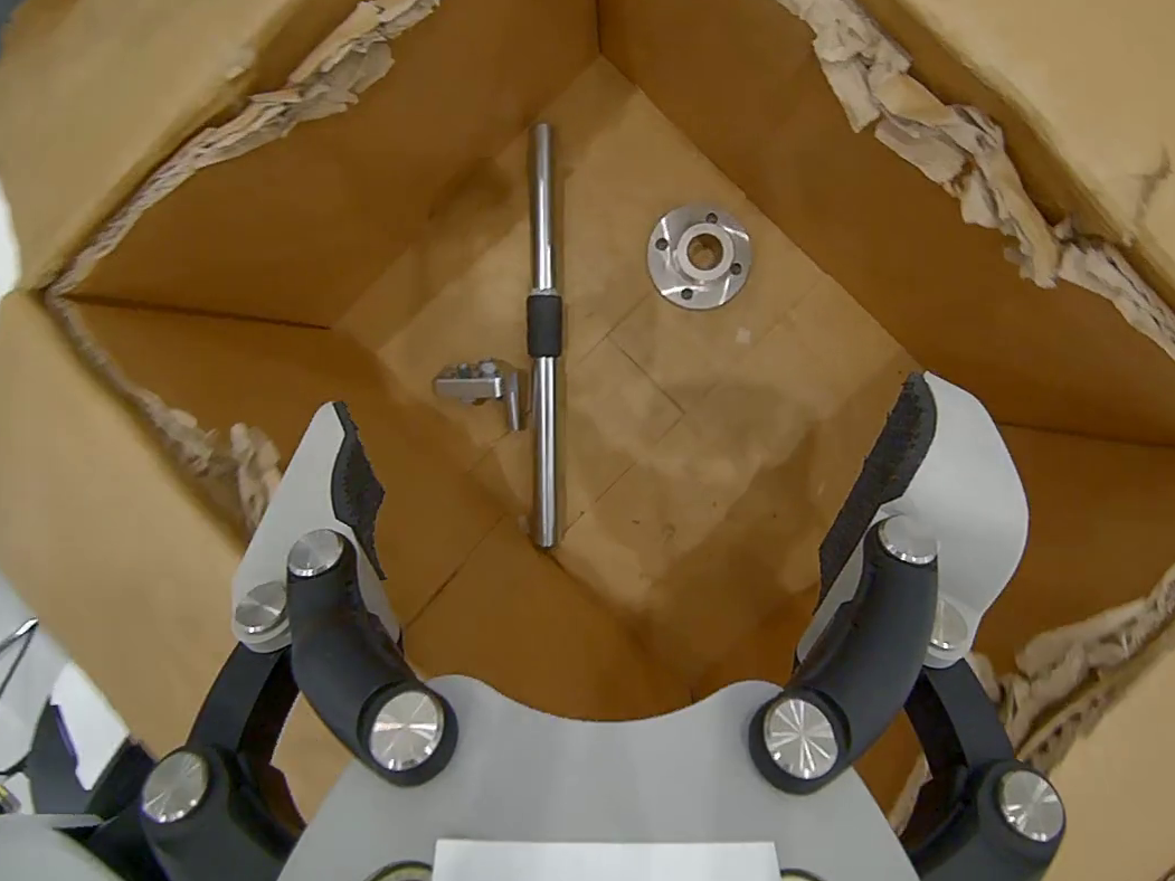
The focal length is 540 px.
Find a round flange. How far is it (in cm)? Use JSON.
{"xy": [700, 256], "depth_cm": 29.6}
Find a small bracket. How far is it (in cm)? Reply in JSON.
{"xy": [481, 386], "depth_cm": 28.4}
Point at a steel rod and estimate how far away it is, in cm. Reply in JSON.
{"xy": [547, 333], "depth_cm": 28.6}
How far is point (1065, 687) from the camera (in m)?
0.152
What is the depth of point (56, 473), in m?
0.152
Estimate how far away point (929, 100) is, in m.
0.154
